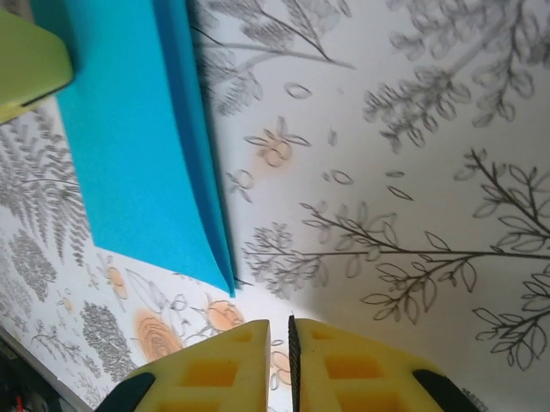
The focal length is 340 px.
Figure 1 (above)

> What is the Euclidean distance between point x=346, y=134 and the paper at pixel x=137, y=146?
Estimated: 8.0 centimetres.
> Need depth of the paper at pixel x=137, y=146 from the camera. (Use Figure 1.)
12.1 centimetres or so.
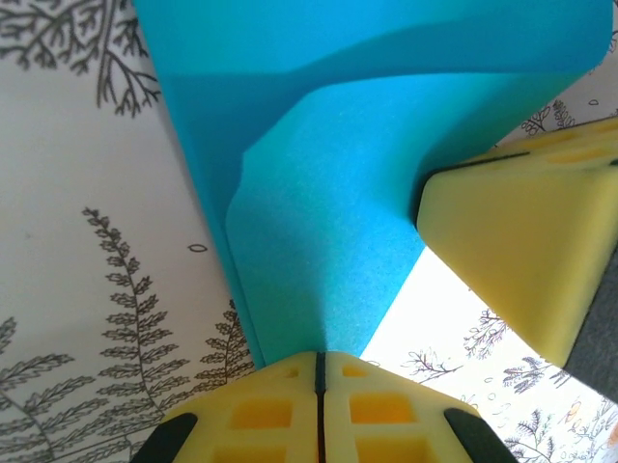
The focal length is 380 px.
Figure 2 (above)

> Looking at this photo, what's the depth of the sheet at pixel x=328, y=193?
Depth: 7.5 centimetres.
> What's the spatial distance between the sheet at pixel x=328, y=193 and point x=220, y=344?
I get 3.9 centimetres.
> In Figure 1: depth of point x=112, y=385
21.5 centimetres.
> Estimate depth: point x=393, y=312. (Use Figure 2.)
Roughly 10.0 centimetres from the viewpoint.
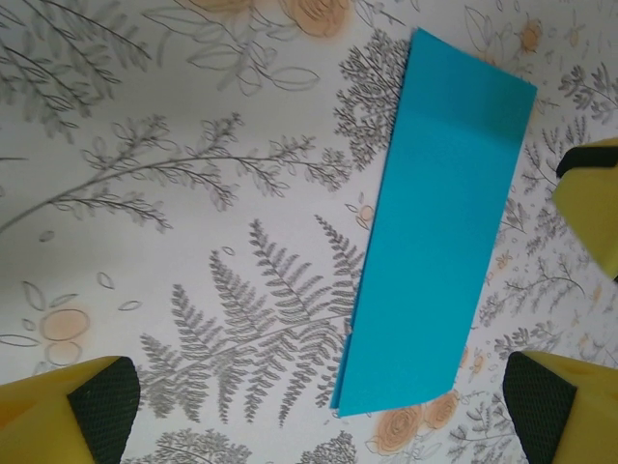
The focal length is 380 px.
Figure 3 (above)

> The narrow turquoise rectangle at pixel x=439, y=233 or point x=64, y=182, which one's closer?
Point x=64, y=182 is nearer.
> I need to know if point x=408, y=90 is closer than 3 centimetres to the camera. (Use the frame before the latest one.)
nope
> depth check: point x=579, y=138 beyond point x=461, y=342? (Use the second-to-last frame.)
nope
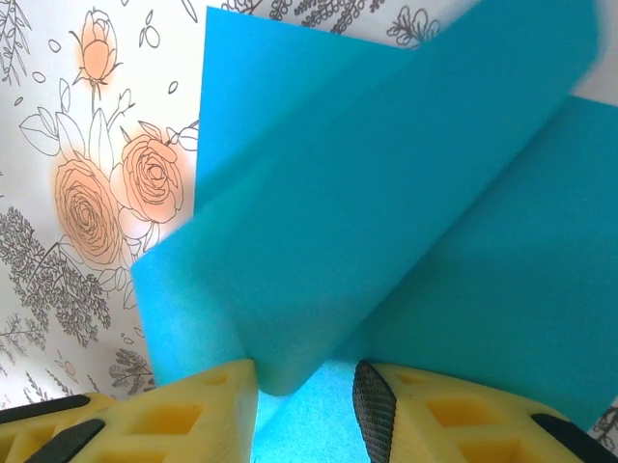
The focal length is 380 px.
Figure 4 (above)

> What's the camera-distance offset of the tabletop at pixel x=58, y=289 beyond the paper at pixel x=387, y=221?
The gap is 8.8 centimetres.
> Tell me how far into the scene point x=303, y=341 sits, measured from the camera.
About 8.8 centimetres from the camera.
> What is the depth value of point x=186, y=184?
About 10.4 centimetres.
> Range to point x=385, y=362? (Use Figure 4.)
Approximately 8.6 centimetres.
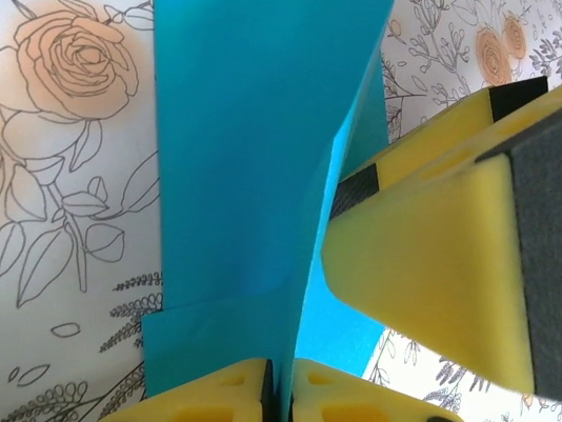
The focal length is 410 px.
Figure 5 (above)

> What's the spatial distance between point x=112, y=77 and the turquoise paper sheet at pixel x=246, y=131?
roughly 3.8 centimetres
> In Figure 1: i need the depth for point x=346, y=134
Roughly 7.8 centimetres from the viewpoint.
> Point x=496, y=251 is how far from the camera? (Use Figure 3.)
Maybe 24.4 centimetres.
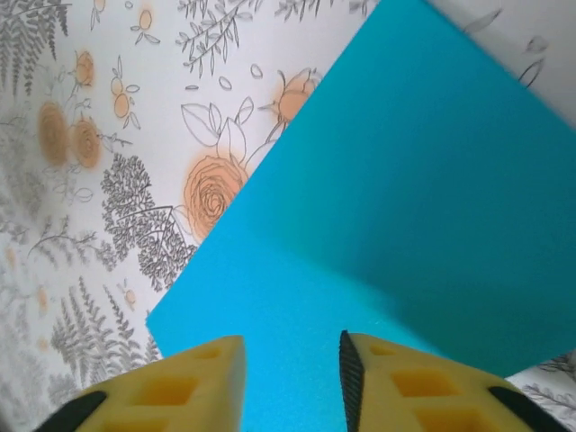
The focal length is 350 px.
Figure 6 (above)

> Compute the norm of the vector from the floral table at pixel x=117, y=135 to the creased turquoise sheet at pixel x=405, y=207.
About 15.1 centimetres, straight-line.
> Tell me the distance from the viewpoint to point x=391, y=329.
10.9 centimetres from the camera.
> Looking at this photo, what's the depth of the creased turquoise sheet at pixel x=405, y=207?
It's about 10.2 centimetres away.
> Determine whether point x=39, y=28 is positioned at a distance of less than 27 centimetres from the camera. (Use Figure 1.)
yep
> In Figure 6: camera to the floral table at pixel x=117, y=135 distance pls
That's 18.0 centimetres.
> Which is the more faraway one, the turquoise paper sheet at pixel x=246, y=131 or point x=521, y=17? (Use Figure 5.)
Point x=521, y=17 is further.
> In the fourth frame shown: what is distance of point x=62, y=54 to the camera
Estimated at 11.6 centimetres.
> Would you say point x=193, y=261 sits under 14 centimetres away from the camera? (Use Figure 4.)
yep
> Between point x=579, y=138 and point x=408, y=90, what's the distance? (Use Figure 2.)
roughly 3.8 centimetres
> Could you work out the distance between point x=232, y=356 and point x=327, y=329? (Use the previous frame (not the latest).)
About 3.7 centimetres, straight-line.
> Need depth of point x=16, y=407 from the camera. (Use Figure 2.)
Depth: 6.4 centimetres.
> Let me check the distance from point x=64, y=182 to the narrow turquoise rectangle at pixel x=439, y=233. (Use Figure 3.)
About 17.2 centimetres apart.
